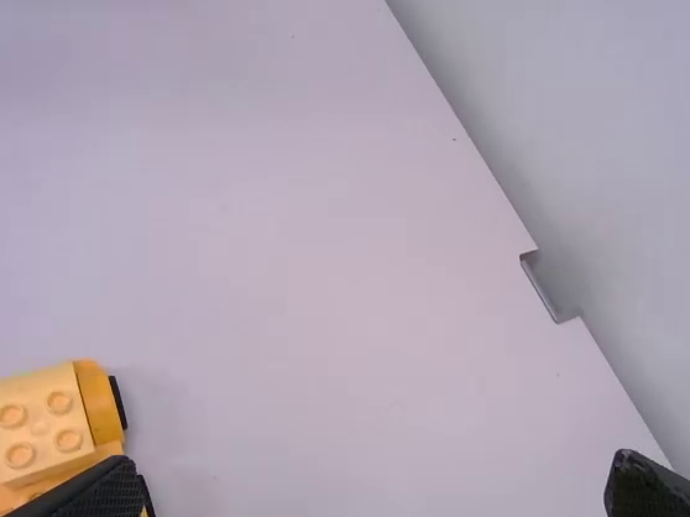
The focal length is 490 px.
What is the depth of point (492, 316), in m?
0.364
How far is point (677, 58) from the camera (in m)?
0.324
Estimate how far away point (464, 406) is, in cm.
31.7
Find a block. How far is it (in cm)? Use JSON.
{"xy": [38, 427], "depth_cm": 18.8}
